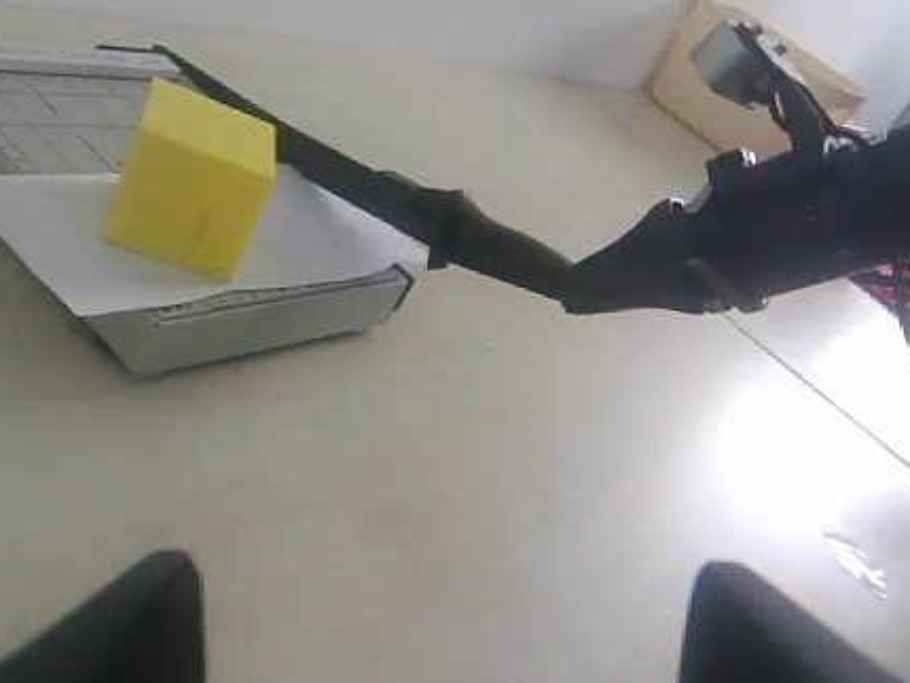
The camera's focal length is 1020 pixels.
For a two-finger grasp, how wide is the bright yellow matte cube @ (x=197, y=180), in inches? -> 2.4
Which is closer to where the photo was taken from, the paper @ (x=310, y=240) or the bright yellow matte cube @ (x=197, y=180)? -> bright yellow matte cube
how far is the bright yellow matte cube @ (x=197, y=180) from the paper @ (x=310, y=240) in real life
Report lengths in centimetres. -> 10.9
